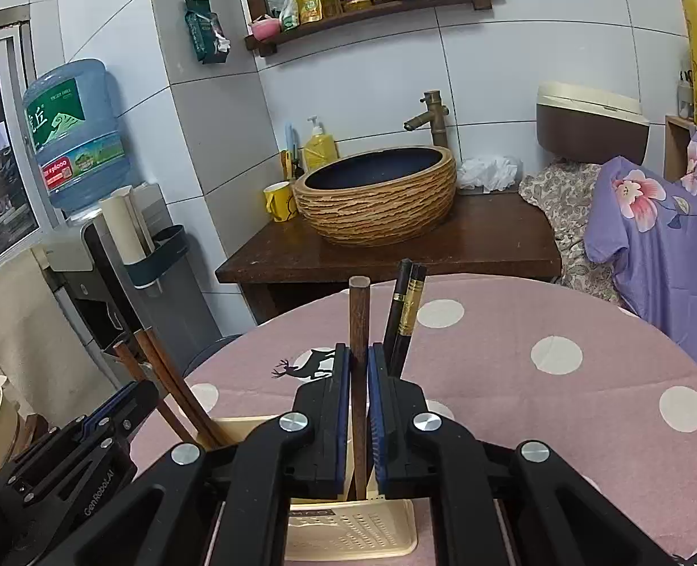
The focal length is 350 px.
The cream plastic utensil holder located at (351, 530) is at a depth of 191 mm.
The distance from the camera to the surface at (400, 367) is 204 mm.
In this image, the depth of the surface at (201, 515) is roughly 58 mm.
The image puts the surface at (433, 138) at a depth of 866 mm.
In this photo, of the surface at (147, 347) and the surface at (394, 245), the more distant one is the surface at (394, 245).
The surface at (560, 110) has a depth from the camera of 601 mm.
